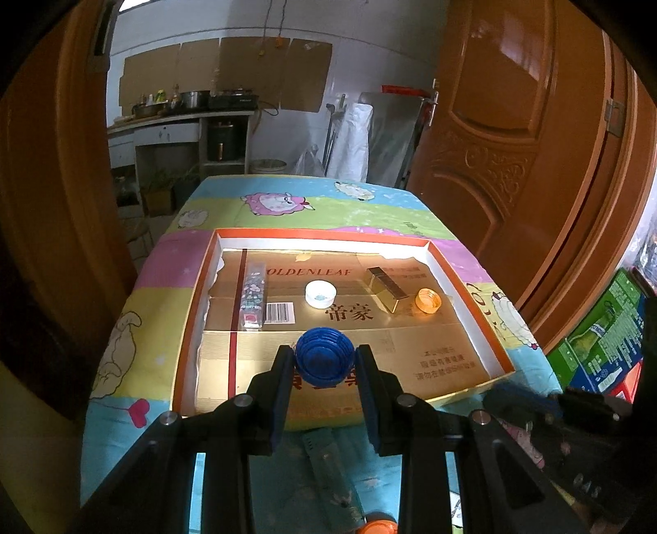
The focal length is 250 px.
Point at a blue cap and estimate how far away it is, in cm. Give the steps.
Location: (322, 353)
Opposite edges: (324, 327), (324, 387)
Span in pixels = 387 - 327 = 60 px
True span ~ 3.0 cm
Distance from the camera = focal length * true span / span in pixels = 250 * 3.0 / 60 = 12.5 cm
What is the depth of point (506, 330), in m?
0.280
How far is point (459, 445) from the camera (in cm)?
6.0
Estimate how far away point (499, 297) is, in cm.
33.4
